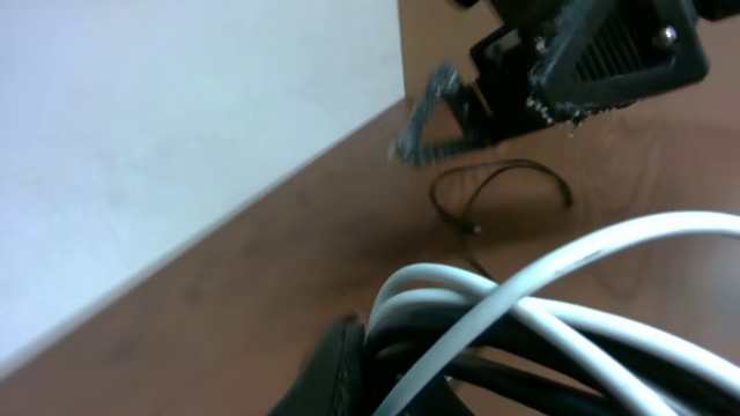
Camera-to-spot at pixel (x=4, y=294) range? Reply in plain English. From where the picture was taken, the spot at pixel (x=4, y=294) is about 15.6 inches away.
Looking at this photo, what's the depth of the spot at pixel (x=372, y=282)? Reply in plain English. The spot at pixel (x=372, y=282) appears at a camera distance of 18.6 inches.
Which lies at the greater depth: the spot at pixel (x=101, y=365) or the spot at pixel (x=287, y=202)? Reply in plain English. When the spot at pixel (x=101, y=365) and the spot at pixel (x=287, y=202) are compared by camera distance, the farther is the spot at pixel (x=287, y=202).
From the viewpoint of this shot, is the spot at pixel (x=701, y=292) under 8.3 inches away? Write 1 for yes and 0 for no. 0
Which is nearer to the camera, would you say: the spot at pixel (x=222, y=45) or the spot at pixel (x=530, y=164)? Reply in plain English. Looking at the spot at pixel (x=222, y=45) and the spot at pixel (x=530, y=164), what sits nearer the lens is the spot at pixel (x=222, y=45).
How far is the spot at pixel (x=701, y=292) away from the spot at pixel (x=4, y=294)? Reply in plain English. Straight-line distance, the spot at pixel (x=701, y=292) to the spot at pixel (x=4, y=294): 29.6 inches.
